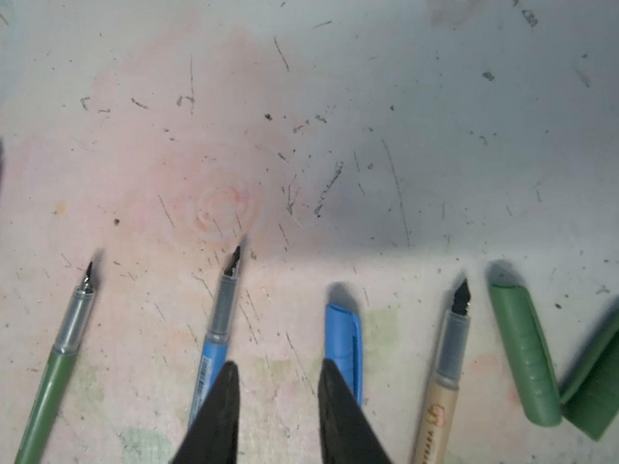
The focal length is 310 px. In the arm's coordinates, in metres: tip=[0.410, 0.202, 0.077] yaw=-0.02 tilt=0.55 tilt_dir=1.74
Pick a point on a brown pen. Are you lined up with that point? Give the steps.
Brown pen: at (448, 350)
Where the gripper would land: (287, 313)
Error right in the picture ≈ 0.073 m
Error up in the picture ≈ -0.011 m
Picture right, in the arm's axes = (cos(yaw), sin(yaw)) = (cos(-0.02), sin(-0.02)) = (1.000, -0.020)
Picture up, in the arm's axes = (-sin(yaw), cos(yaw)) = (0.020, 1.000)
Move = error right × picture right + error up × picture up = 0.073 × (1.000, -0.020) + (-0.011) × (0.020, 1.000) = (0.073, -0.012) m
Goal = tip + move = (0.410, 0.202) + (0.073, -0.012) = (0.483, 0.190) m
Length of the move = √(0.073² + (-0.012)²) = 0.074 m
Lined up (within 0.02 m)? 0.074 ≥ 0.02, so no
